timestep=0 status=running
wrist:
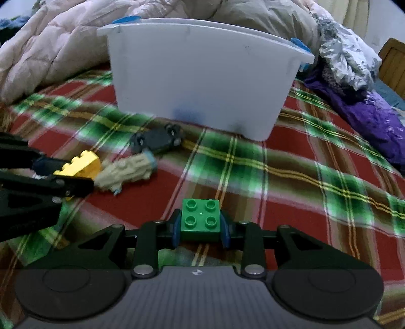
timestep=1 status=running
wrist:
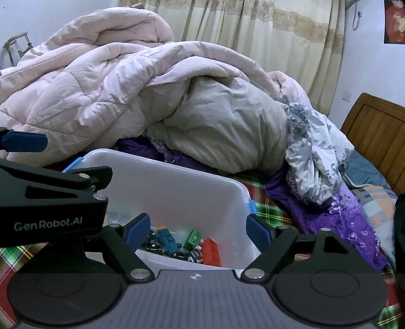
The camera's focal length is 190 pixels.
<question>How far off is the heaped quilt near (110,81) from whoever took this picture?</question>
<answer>about 40.2 cm</answer>
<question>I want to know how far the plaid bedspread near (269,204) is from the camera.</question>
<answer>about 50.0 cm</answer>
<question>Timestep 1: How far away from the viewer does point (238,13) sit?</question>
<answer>about 140.9 cm</answer>
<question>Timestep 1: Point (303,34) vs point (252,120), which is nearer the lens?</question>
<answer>point (252,120)</answer>
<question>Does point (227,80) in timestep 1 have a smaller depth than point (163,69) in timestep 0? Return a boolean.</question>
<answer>false</answer>
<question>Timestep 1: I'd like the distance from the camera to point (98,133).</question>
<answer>about 42.2 cm</answer>
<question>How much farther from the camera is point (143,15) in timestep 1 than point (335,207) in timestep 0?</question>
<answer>30.3 cm</answer>
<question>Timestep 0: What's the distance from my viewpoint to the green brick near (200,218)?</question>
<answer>about 12.2 cm</answer>
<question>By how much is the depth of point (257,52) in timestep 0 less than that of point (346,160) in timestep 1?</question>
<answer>33.0 cm</answer>
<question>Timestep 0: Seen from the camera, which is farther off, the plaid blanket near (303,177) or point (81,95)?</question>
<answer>point (81,95)</answer>
